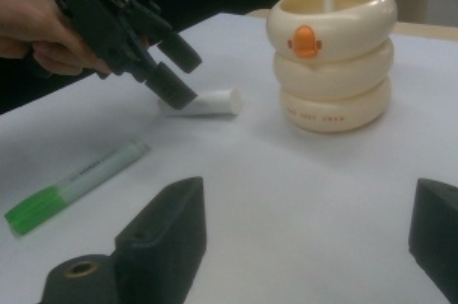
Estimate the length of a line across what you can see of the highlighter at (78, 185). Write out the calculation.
Real size ≈ 2.2 cm
Opposite edges: (70, 174), (84, 194)
Size in the image = √((84 - 70)² + (194 - 174)²) = 24 px
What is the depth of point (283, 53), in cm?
25.5
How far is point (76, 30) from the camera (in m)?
0.253
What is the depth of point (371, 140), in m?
0.275
